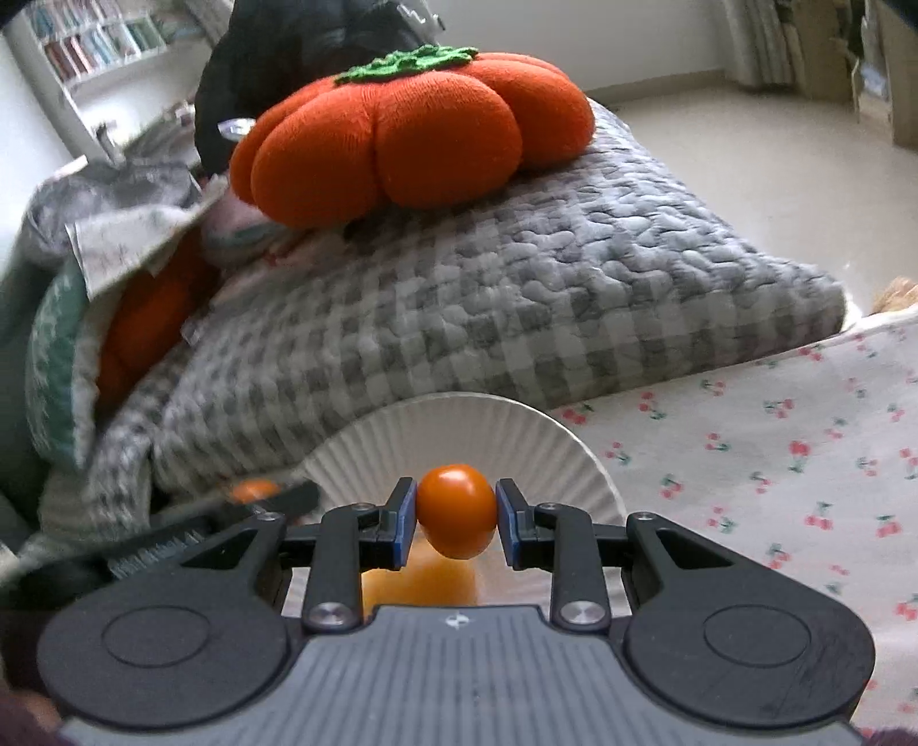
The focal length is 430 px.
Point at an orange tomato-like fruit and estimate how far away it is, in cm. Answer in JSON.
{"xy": [457, 503], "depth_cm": 12.7}
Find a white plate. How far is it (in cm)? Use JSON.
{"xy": [498, 436], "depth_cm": 21.2}
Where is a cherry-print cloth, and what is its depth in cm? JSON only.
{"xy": [789, 457], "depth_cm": 16.8}
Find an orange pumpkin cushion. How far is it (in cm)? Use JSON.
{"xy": [428, 128], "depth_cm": 26.4}
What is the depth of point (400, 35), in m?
0.631
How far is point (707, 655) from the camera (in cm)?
4.2
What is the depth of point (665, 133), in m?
1.263
